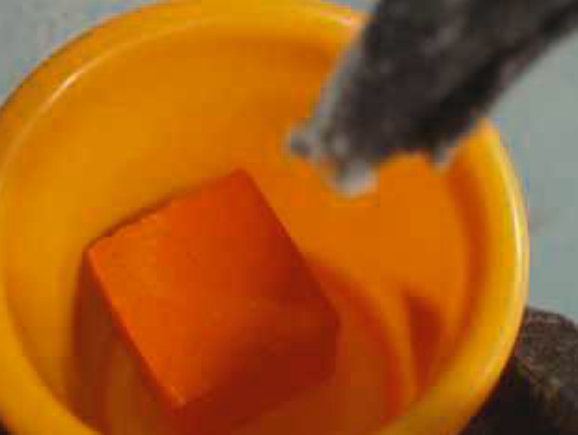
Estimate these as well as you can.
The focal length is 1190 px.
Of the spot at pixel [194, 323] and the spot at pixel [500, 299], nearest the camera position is the spot at pixel [500, 299].
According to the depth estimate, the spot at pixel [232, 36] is 12.6 cm from the camera.
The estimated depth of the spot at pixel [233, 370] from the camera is 13.5 cm.
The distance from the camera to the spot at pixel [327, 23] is 12.6 cm.
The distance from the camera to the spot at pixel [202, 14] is 12.5 cm.
